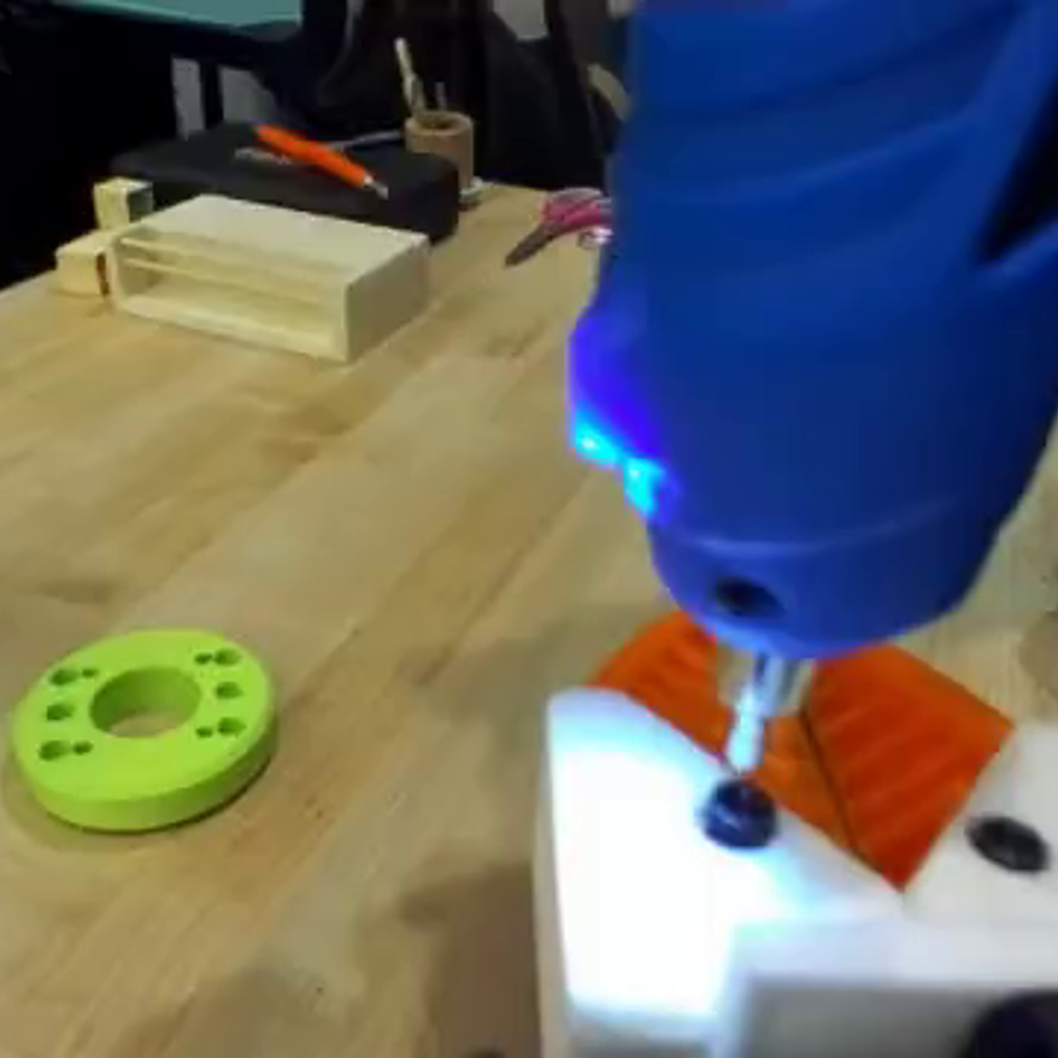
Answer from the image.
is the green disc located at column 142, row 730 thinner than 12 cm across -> yes
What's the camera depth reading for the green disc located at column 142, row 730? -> 38.7 cm
